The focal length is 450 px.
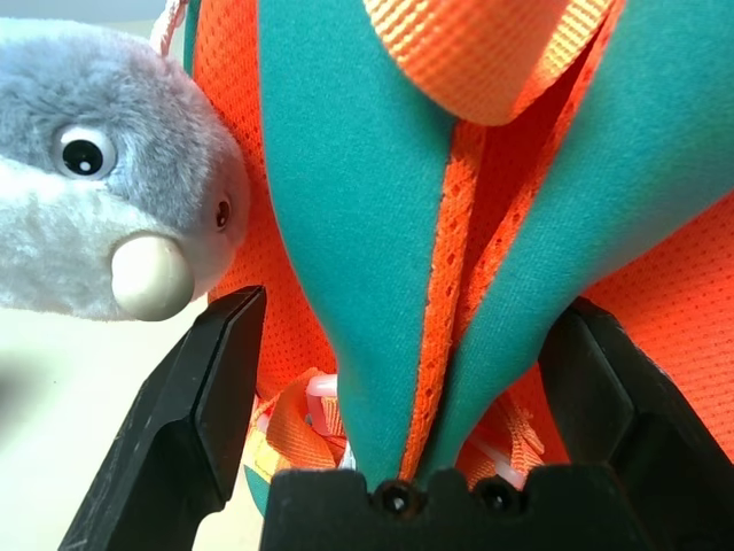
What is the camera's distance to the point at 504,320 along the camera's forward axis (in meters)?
0.07

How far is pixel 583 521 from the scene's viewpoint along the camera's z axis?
0.06 metres

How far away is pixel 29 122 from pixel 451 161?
0.214 ft

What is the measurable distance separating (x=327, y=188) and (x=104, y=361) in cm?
26.1

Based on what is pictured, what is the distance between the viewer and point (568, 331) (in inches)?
3.84

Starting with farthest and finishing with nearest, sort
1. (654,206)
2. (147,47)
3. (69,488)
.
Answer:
(69,488) → (147,47) → (654,206)

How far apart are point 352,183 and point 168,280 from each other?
0.04 meters

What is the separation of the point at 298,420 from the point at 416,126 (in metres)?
0.09

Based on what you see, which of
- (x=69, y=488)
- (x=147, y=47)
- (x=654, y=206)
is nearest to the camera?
(x=654, y=206)

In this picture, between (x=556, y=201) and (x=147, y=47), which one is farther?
(x=147, y=47)

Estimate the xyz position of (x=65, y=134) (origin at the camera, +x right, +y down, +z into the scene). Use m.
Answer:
(-0.047, -0.022, 0.072)

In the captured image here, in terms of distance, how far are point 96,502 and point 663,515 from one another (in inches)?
3.39

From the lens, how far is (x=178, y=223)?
8.5 centimetres

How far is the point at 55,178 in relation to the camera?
7.2 centimetres

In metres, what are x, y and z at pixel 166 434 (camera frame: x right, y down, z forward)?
(-0.031, 0.026, 0.071)

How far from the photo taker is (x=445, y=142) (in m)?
0.06

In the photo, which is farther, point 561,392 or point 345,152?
point 561,392

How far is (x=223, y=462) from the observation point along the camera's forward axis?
0.08 m

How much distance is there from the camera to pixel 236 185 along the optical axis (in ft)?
0.33

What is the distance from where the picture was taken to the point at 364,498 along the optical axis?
0.06 metres

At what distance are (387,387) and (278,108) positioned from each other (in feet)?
0.17

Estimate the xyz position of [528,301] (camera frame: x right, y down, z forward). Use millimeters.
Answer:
(26, 4, 70)

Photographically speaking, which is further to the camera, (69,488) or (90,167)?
(69,488)
